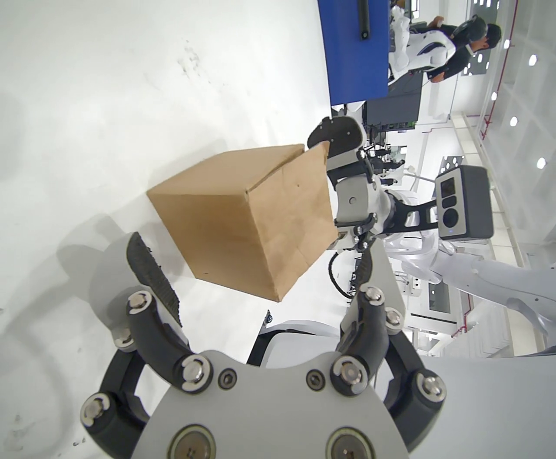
Determine whether the carton located at x=242, y=221 is positioned farther from the camera than the spot at x=190, y=95. Yes or no?
=> No.
Determine whether the spot at x=57, y=116 is positioned farther from the camera than the spot at x=319, y=73. Yes or no?
=> No.
Determine whether the spot at x=491, y=208 is positioned farther from the camera than the spot at x=167, y=234. Yes or no?
=> Yes.
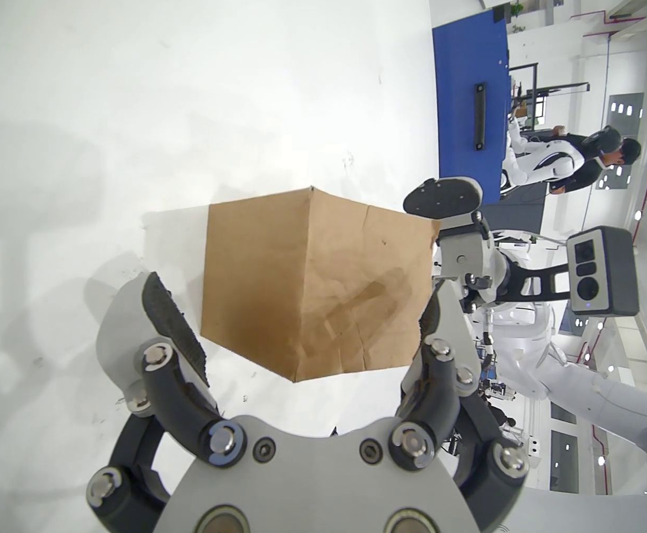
Determine whether the carton located at x=314, y=286 is positioned farther from the camera than the spot at x=263, y=404. Yes or no?
=> No.
Determine whether the spot at x=172, y=432 is positioned farther from the camera than the spot at x=217, y=190. Yes or no?
=> No.
Determine whether the spot at x=559, y=110 is positioned farther from the camera than the spot at x=534, y=284. Yes or no?
=> Yes.
